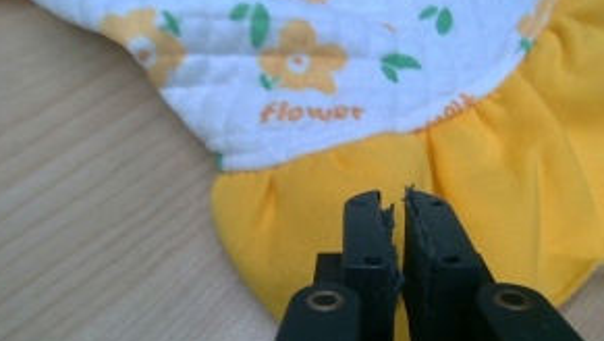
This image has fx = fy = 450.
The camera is 132 mm above the work surface.
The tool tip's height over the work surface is 28 mm.
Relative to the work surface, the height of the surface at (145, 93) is 0 mm.
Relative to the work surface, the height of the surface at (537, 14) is 15 mm.
